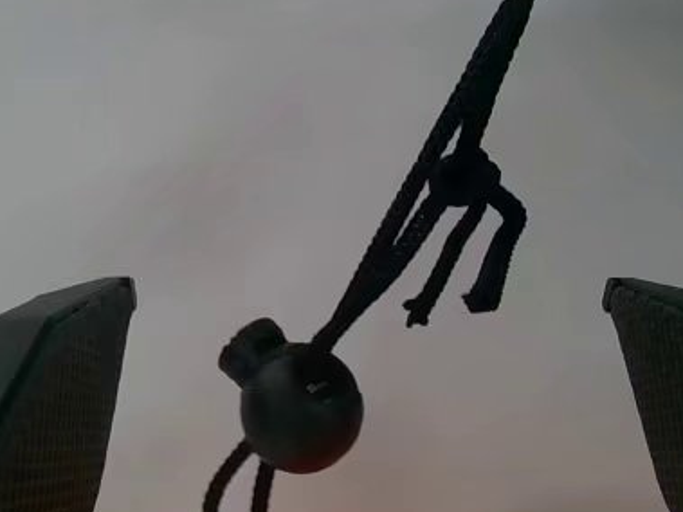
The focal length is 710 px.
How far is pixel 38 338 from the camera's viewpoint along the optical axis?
0.072 metres

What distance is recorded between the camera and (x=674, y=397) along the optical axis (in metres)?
0.088

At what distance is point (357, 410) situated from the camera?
0.330 ft

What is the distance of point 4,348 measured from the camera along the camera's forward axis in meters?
0.070

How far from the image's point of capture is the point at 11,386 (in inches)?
2.55

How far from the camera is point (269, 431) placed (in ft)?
0.303

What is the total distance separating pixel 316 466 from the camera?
9.9cm

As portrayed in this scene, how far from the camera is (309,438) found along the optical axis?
0.313 feet
